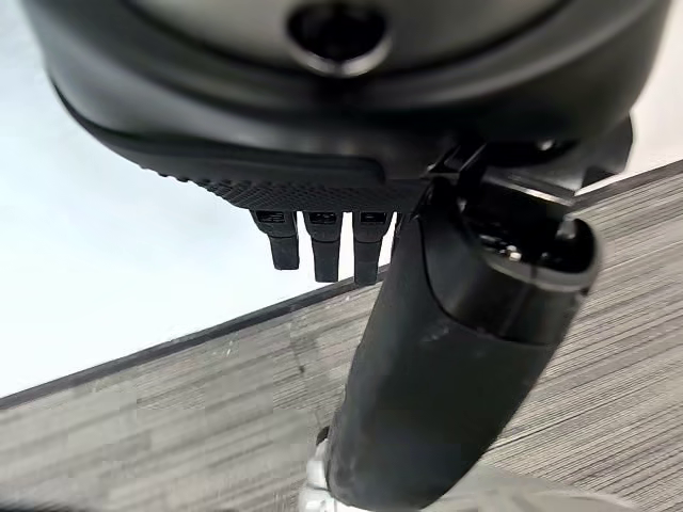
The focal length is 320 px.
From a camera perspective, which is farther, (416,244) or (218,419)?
(218,419)

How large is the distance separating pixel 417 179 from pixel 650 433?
31.64 inches

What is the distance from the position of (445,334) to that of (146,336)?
0.670 m

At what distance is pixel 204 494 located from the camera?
55.1cm

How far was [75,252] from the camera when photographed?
36.4 cm

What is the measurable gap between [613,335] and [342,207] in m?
0.727

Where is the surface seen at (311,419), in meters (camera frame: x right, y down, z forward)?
(-0.080, 0.264, 0.568)

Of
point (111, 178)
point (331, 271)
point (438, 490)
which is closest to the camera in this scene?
point (438, 490)

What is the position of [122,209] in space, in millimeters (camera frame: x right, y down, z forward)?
(-238, -60, 330)

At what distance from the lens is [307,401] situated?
573 mm

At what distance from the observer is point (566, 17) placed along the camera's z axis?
3.8 cm

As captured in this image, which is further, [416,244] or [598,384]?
[598,384]

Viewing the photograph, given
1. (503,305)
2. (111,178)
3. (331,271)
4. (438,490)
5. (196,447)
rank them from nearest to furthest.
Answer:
(503,305) → (438,490) → (331,271) → (111,178) → (196,447)

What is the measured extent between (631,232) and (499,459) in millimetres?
508

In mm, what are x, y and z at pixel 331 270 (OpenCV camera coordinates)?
(-14, 1, 176)

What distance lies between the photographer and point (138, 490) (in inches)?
21.83

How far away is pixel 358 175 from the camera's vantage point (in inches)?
2.42

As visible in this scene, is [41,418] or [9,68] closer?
[9,68]

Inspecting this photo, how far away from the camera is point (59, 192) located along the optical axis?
0.297 metres

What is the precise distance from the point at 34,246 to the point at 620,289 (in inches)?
35.47

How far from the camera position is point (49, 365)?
1.948ft

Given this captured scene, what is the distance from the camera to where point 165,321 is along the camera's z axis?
55.9 cm

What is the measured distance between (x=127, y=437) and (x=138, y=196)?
481mm
